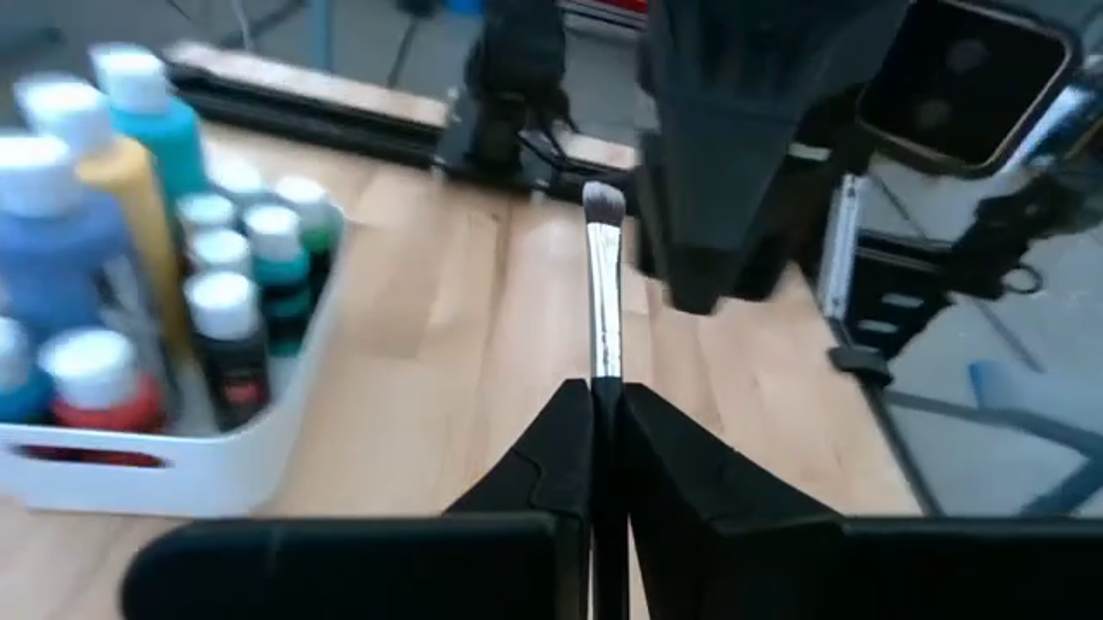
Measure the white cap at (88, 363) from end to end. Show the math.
Real size ≈ 3.3 cm
Endpoints: (88, 329), (88, 409)
Size in pixels = 409 - 329 = 80 px
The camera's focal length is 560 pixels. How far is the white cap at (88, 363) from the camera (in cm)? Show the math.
Depth = focal length · real size / size in pixels = 560 · 3.3 / 80 = 23.1 cm
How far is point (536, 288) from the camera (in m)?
0.494
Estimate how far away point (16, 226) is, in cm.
21.4
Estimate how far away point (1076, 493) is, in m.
0.729
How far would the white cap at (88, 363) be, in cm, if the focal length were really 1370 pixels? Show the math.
Depth = focal length · real size / size in pixels = 1370 · 3.3 / 80 = 56.5 cm
